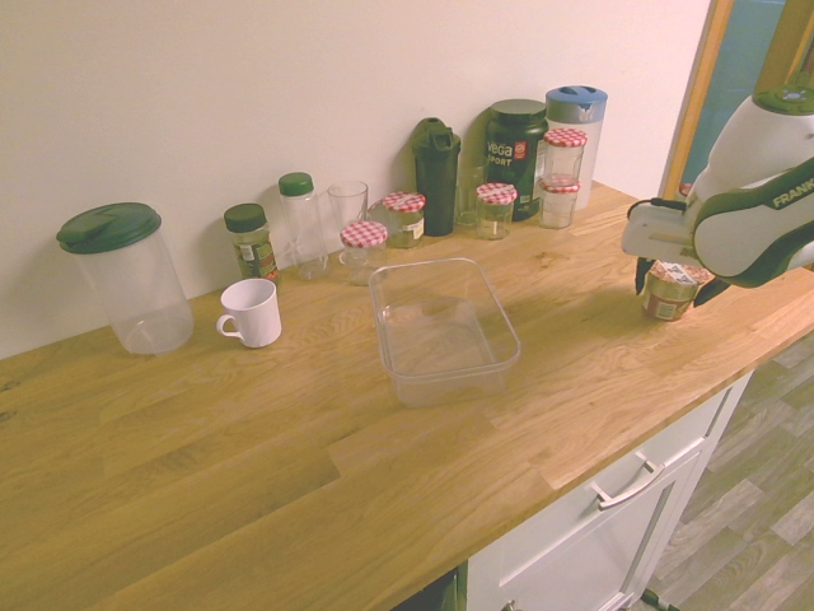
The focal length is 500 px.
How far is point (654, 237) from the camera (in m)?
0.680
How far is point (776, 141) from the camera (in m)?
0.503
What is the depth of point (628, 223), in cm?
69.0
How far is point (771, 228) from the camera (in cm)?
44.7
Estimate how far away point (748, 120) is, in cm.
51.4
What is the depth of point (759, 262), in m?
0.466
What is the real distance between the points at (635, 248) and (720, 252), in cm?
21.6
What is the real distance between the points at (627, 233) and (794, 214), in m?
0.264
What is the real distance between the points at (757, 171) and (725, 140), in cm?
4.6
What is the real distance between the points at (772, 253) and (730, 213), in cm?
5.2
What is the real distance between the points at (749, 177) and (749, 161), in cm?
2.0
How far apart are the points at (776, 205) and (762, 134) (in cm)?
11.5
